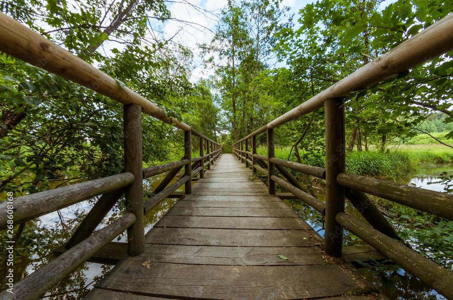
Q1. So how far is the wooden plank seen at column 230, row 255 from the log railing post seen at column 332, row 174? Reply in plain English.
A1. Around 0.83 metres.

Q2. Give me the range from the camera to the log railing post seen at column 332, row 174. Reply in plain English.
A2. 1.20 metres from the camera.

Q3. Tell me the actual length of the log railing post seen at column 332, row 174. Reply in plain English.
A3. I'd put the log railing post seen at column 332, row 174 at 0.98 metres.

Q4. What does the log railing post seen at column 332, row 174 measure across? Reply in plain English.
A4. Maybe 0.11 metres.

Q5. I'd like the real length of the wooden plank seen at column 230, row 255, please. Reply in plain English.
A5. My estimate is 1.25 metres.

